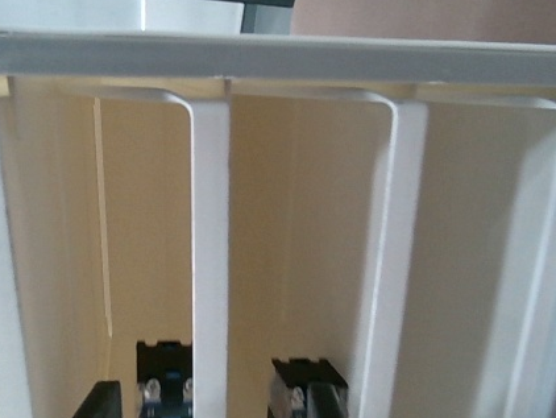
Q: Give me the depth of pixel [146, 66]. Use mm.
A: roughly 138 mm
Q: Depth to the slim cream drawer at [210, 305], please. Use mm.
A: roughly 168 mm
Q: Range to pixel [164, 257]? Use mm.
A: roughly 502 mm
Q: Tell me the distance from the viewpoint to pixel [476, 211]. Use mm.
A: roughly 238 mm
Q: Please tell me the depth of pixel [133, 273] as seen from the camera. Use mm.
A: roughly 497 mm
Q: Not the pixel distance, the real one: how far is the slim cream drawer at [210, 305] from pixel [323, 313]? Use mm.
A: roughly 104 mm
